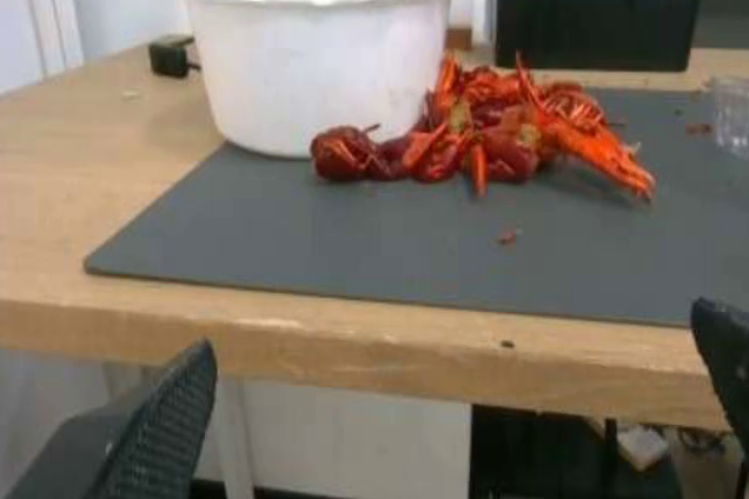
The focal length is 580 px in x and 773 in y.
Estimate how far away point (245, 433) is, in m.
1.17
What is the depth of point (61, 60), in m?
0.81
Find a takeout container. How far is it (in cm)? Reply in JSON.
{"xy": [315, 44], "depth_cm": 39.2}
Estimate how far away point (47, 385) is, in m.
0.87
